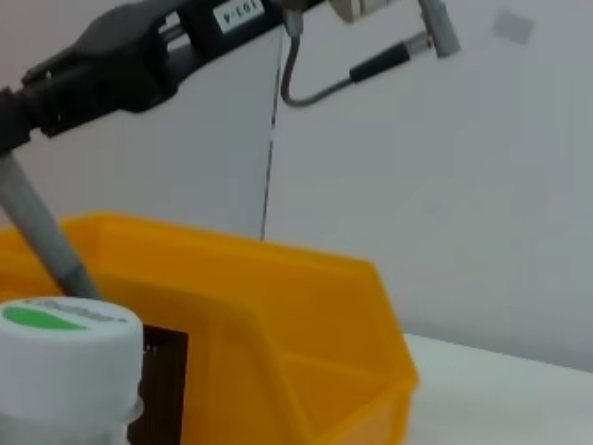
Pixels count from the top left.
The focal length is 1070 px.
How far apart are the surface at (546, 89) and the surface at (427, 105) in real space, point to point, in millimetres? Roughly is fine.
96 mm.
How far apart are the surface at (558, 177) and the surface at (210, 198) in real space, point to point, in millimetres? Roughly is fine.
283 mm.
How far apart are the surface at (350, 119) and the surface at (484, 85) in real space, point to point, in millimetres? Roughly is fine.
116 mm.
distance camera the surface at (558, 177)
Report lengths in millimetres. Roughly is fine.
883 mm.
For this image, determine the depth of the surface at (350, 119). Report lengths in millimetres. Roughly is fine.
930 mm.
